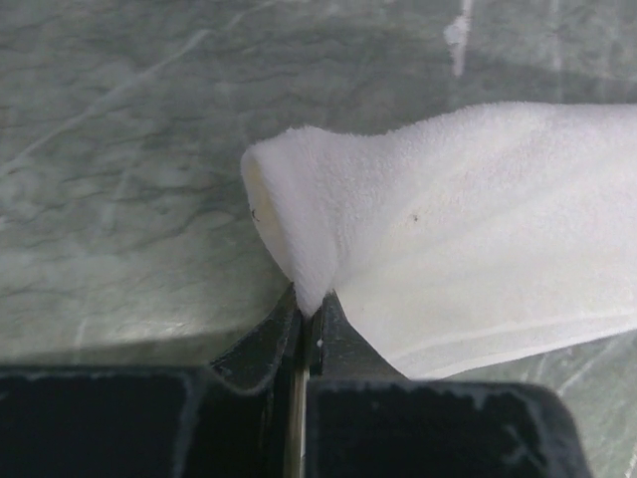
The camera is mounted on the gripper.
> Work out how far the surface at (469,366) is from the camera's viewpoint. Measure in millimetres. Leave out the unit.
257
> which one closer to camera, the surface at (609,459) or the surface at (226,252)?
surface at (226,252)
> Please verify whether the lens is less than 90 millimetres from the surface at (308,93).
No.
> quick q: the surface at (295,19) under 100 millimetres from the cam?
No.
